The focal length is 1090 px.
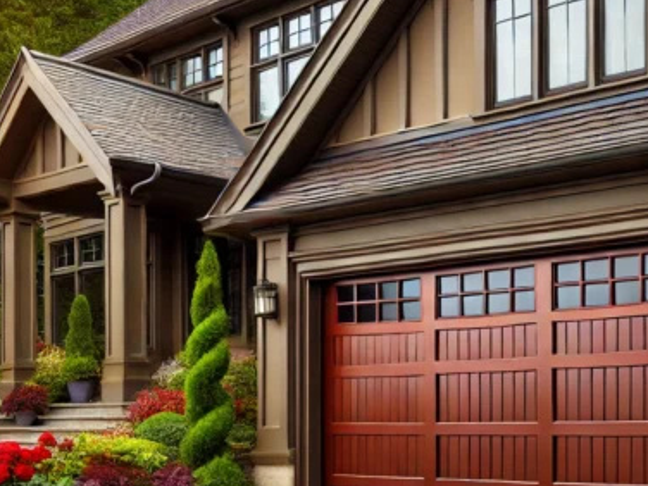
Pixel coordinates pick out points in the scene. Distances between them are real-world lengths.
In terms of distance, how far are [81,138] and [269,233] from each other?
4.36 m

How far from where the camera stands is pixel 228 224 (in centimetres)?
1315

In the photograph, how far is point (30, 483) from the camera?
1204cm

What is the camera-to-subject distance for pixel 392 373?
11993mm

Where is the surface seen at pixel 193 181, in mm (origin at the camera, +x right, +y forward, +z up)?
(-1892, 16220, 888)

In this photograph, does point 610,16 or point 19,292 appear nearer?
point 610,16

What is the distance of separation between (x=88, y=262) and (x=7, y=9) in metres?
14.2

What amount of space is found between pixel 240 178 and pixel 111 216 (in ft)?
12.6

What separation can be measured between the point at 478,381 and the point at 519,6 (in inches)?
156

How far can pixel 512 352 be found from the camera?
10.8 meters

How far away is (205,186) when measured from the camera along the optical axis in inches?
655

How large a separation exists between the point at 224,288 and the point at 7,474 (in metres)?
6.59

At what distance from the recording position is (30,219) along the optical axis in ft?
61.2

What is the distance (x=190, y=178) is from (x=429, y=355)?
19.2ft

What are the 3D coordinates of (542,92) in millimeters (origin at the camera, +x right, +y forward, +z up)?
(2235, 11171, 1545)

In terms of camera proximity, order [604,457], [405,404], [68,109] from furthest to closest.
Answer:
[68,109], [405,404], [604,457]

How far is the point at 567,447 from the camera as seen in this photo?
33.7 feet

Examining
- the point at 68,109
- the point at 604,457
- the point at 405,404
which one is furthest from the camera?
the point at 68,109

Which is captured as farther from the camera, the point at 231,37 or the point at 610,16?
the point at 231,37

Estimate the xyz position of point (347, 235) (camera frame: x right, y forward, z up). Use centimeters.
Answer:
(26, 1232, 9)

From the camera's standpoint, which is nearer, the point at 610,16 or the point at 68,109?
the point at 610,16

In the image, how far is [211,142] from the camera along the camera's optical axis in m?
17.7

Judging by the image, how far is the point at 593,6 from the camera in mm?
10694
